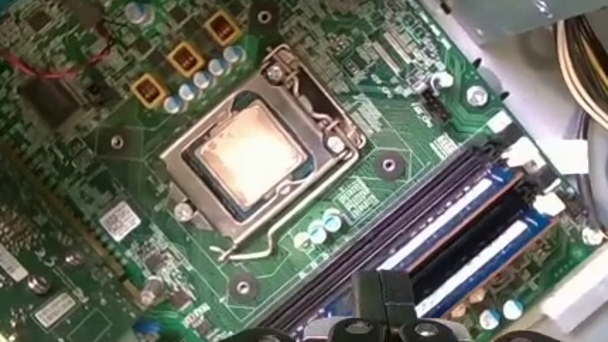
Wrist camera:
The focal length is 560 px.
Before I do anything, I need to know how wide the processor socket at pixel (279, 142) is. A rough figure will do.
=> 7 centimetres wide.
